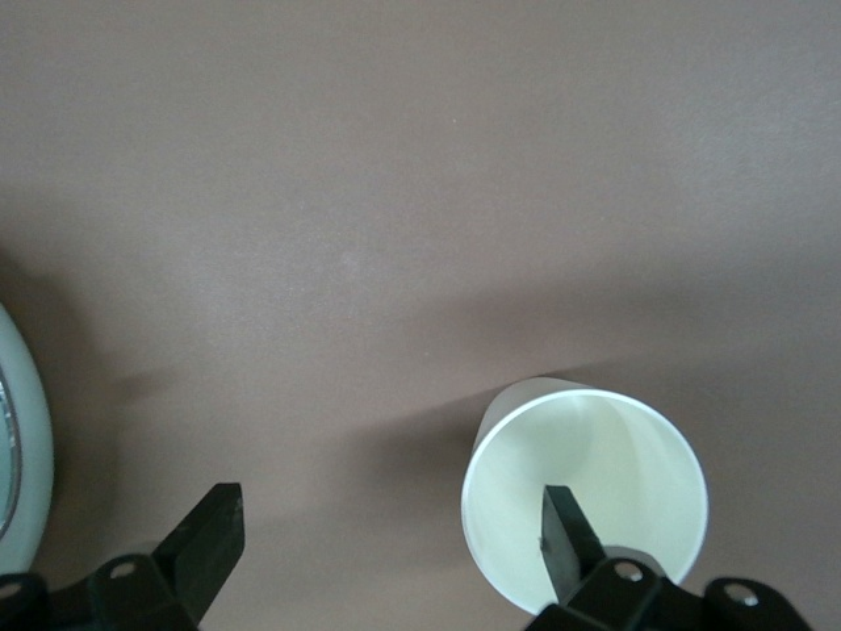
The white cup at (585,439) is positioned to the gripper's right.
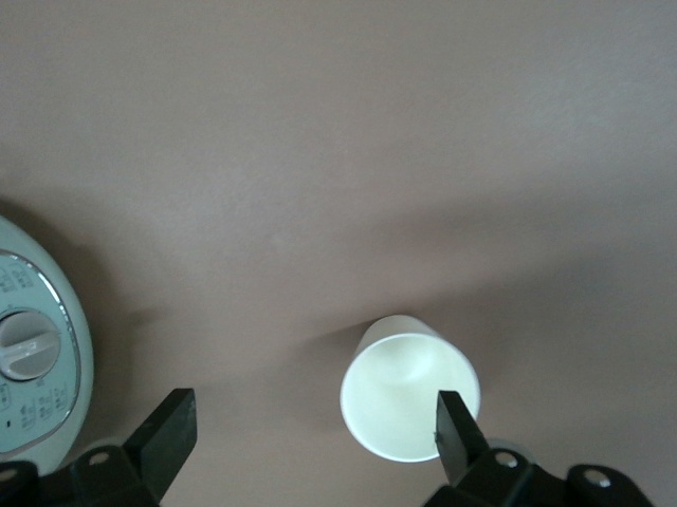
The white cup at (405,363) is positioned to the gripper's right.
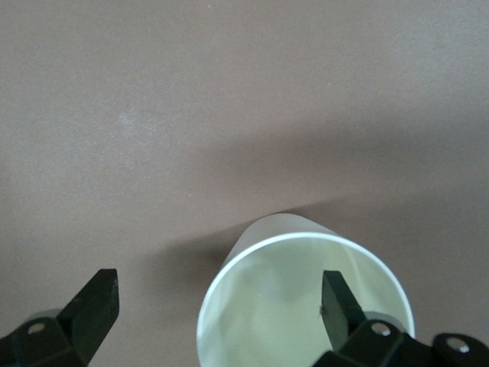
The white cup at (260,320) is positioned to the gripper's right.
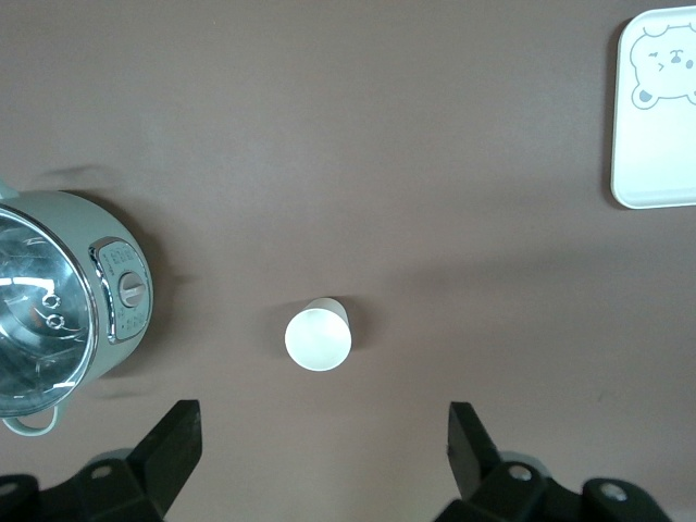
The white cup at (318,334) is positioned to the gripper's left.
